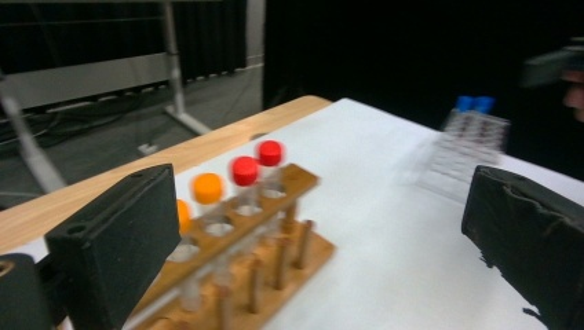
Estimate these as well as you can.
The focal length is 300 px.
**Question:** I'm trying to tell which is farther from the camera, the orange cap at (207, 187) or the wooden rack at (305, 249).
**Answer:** the wooden rack

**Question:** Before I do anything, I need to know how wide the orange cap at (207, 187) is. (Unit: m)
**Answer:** 0.02 m

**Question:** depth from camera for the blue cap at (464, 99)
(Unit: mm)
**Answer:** 411 mm

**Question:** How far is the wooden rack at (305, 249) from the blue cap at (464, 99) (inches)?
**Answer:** 12 in

